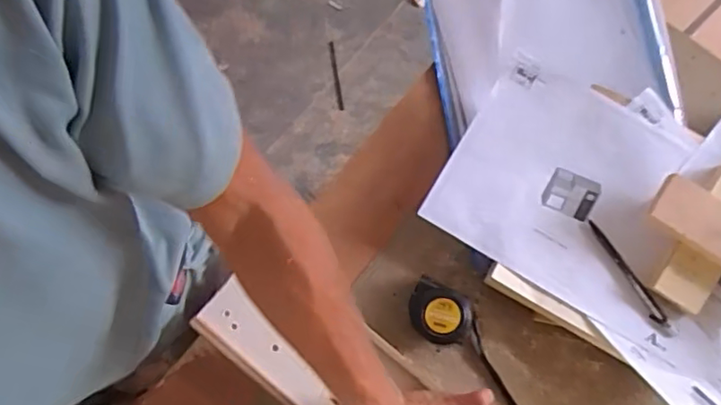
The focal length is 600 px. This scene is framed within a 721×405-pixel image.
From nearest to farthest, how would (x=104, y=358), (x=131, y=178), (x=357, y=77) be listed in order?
(x=131, y=178)
(x=104, y=358)
(x=357, y=77)

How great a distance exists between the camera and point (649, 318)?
0.60 m

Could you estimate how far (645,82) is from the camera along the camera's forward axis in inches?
24.72

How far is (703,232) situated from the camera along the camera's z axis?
575mm

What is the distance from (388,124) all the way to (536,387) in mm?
322

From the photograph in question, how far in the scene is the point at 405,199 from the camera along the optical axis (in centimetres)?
65.6

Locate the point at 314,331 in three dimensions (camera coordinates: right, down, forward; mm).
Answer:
(-37, 103, 471)

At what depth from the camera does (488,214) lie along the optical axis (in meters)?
0.61

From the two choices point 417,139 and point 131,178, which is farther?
point 417,139

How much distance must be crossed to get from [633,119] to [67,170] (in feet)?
1.80

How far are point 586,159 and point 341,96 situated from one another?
1005mm

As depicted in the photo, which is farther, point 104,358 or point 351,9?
point 351,9

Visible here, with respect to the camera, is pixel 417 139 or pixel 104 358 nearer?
pixel 104 358

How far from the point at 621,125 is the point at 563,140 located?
0.06 meters

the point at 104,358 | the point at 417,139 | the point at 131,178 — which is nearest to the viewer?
the point at 131,178

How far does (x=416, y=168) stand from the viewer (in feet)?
2.18

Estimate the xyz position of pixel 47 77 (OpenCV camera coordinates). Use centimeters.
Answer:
(-13.3, -5.3, 25.3)

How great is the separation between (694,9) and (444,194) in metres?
1.36

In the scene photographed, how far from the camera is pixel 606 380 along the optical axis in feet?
2.03

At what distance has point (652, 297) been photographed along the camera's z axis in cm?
59.9

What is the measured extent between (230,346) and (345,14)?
4.025ft

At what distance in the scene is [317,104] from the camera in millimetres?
1563

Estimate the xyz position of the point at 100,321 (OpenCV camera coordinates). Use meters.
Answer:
(-0.205, 0.094, 0.471)
